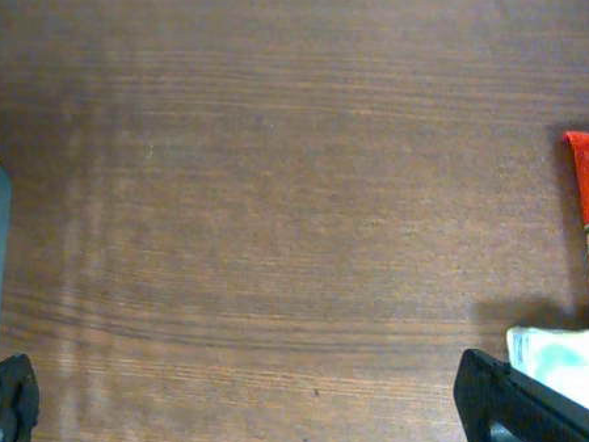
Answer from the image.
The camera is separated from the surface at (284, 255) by 289 mm.
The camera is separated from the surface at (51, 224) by 289 mm.
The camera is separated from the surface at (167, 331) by 275 mm.
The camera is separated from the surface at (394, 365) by 275 mm.
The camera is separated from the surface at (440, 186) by 304 mm.
